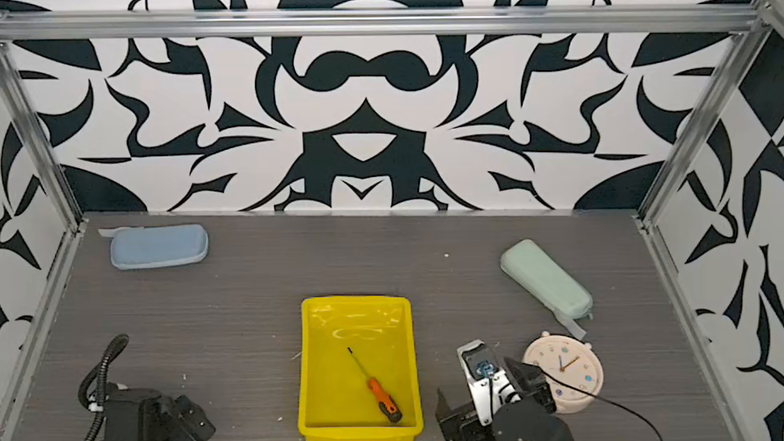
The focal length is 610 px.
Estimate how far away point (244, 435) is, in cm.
95.5
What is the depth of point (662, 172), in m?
1.197
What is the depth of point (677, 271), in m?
1.207
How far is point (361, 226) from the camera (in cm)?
125.7
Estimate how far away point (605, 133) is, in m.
1.141
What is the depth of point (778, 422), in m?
0.912
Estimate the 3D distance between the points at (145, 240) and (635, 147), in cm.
94.6
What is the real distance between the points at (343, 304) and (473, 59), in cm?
46.8
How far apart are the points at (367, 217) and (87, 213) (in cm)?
58.6
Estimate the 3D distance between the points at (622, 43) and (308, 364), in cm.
73.4
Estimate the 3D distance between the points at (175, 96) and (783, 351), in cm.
105.8
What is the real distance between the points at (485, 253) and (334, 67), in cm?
44.4
